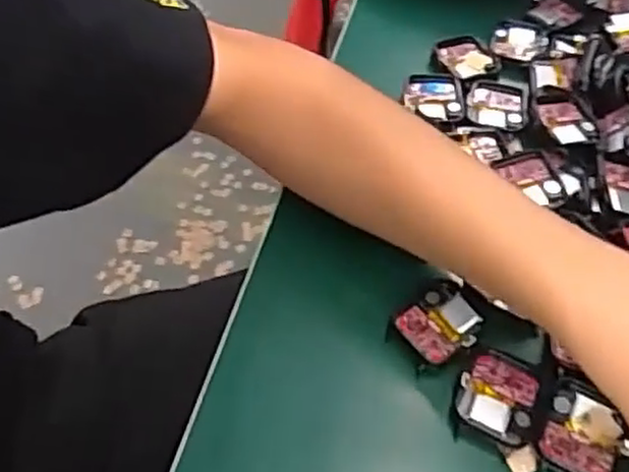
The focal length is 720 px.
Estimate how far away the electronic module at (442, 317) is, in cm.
36.1
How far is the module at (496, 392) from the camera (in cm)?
33.7
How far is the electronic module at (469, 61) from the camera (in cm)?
50.2
